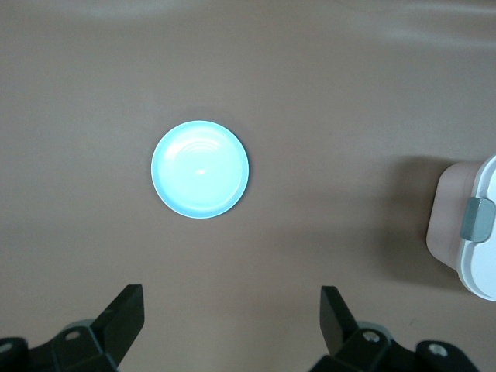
- the blue plate how wide
- Around 7.3 inches
